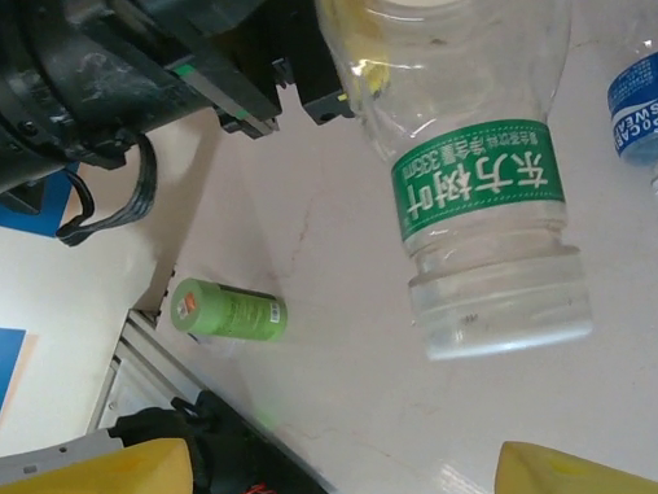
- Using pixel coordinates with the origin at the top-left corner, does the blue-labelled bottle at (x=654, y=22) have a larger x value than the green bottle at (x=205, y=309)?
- Yes.
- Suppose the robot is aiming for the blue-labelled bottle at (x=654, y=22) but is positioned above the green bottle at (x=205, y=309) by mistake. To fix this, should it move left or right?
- Right.
